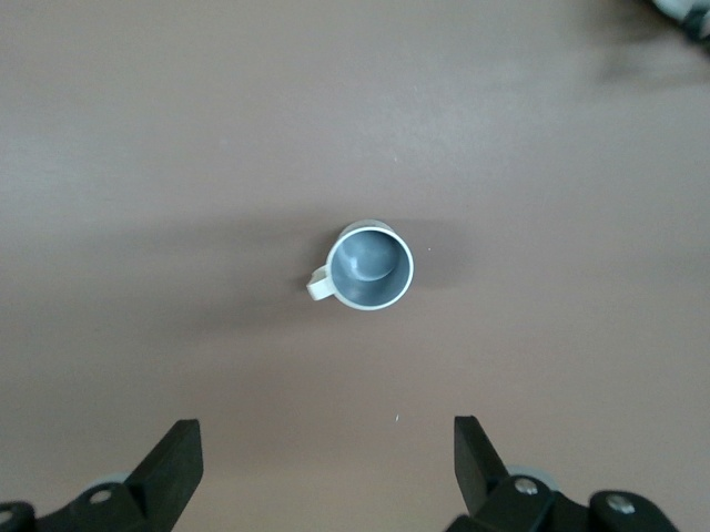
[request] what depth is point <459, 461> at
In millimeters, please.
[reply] 142 mm.
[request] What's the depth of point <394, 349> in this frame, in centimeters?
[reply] 53.5 cm.
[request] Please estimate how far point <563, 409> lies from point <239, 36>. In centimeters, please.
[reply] 58.9 cm.
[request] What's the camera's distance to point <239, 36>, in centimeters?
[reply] 45.2 cm.
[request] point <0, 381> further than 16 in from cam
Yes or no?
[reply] Yes.
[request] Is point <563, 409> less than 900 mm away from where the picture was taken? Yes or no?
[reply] Yes.
